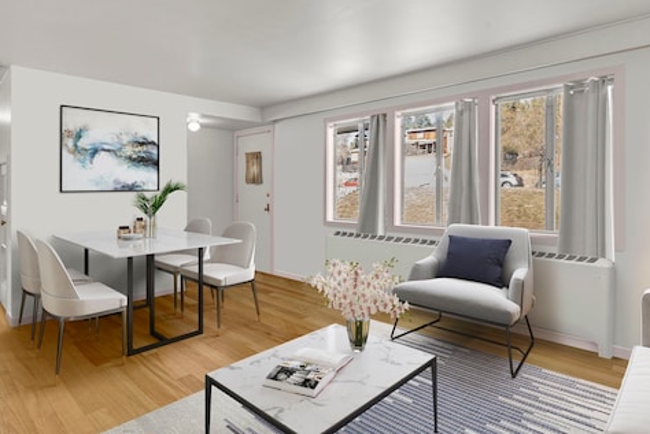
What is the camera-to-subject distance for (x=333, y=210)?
202 inches

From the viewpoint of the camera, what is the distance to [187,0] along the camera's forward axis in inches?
94.2

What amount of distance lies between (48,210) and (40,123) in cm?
80

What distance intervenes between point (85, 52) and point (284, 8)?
184 cm

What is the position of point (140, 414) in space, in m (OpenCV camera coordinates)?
(-1.01, 1.07, 2.26)

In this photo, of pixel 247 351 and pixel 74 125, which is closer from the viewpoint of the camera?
pixel 247 351

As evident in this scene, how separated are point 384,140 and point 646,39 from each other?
231 cm

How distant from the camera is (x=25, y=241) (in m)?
3.08

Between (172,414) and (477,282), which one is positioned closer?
(172,414)

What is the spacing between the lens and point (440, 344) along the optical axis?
128 inches

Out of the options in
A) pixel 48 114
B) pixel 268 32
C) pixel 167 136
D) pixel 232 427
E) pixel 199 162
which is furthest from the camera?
pixel 199 162

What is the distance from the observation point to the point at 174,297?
14.0 ft

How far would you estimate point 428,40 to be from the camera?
310 cm

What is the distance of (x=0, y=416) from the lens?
223cm

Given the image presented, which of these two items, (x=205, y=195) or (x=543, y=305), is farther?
(x=205, y=195)

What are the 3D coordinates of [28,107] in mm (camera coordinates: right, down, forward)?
(-2691, -998, 3628)

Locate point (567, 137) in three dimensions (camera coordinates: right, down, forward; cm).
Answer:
(188, -62, 318)

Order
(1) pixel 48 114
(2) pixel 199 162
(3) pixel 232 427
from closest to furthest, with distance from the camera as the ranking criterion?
(3) pixel 232 427 < (1) pixel 48 114 < (2) pixel 199 162

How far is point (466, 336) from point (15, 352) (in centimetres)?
350

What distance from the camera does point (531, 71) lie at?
3.37 m

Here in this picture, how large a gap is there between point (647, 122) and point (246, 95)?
153 inches

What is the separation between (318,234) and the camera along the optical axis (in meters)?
5.19

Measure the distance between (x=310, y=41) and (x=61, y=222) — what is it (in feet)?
9.56
